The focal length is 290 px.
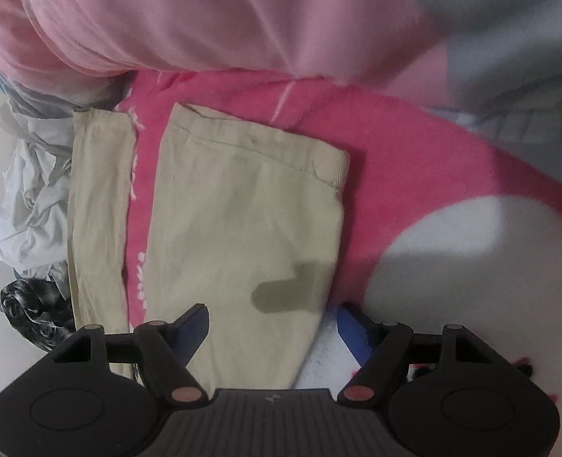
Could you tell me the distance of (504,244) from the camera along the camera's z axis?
0.09 m

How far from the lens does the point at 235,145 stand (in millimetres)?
180

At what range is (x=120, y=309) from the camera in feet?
1.17

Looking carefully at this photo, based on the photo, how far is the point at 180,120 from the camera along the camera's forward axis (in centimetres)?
21.4

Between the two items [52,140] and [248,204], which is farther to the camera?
[52,140]

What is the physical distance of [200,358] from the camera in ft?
0.75

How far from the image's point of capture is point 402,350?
7.4 centimetres

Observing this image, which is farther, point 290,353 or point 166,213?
point 166,213

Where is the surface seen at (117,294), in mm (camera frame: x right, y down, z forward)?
(-223, 88, 349)

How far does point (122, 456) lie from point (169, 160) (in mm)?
227

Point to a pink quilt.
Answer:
(217, 19)

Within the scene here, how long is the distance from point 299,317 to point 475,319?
0.09 metres

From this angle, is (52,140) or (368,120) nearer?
(368,120)

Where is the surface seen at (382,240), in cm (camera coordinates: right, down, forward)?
(4.7, 0.5, 13.0)

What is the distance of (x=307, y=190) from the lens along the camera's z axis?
15.0cm

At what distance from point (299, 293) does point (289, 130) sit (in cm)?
9.0

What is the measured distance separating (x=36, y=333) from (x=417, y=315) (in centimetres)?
73.0

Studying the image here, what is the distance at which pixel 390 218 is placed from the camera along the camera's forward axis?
0.13m
